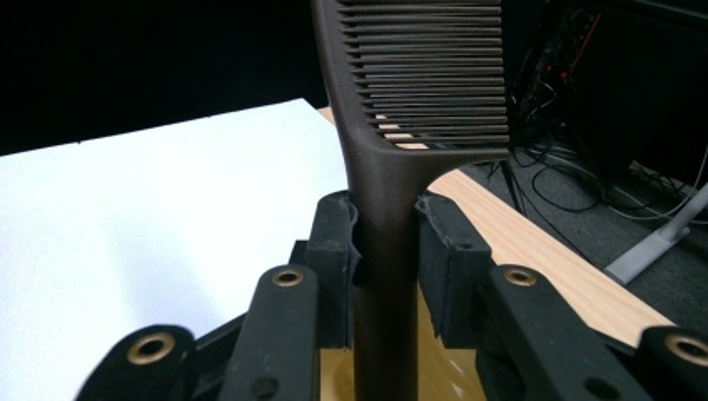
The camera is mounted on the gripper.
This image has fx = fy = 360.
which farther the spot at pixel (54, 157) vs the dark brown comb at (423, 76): The spot at pixel (54, 157).
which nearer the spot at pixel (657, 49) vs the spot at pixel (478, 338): The spot at pixel (478, 338).
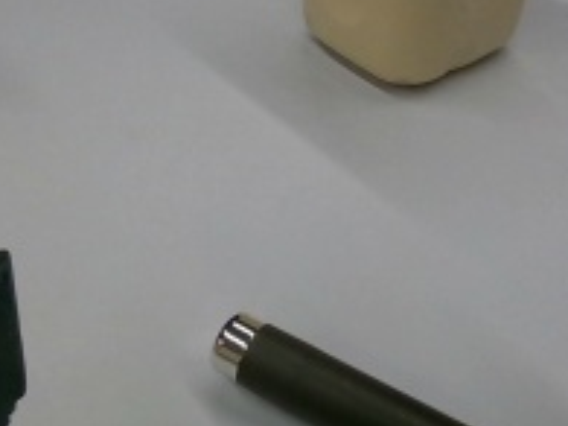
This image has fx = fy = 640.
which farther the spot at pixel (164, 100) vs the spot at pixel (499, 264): The spot at pixel (164, 100).
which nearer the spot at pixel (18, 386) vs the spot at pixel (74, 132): The spot at pixel (18, 386).
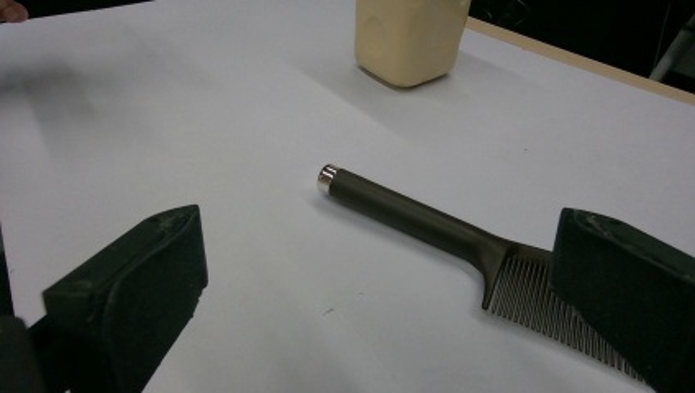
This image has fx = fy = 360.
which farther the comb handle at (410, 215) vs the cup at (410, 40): The cup.
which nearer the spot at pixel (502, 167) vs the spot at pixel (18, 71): The spot at pixel (502, 167).
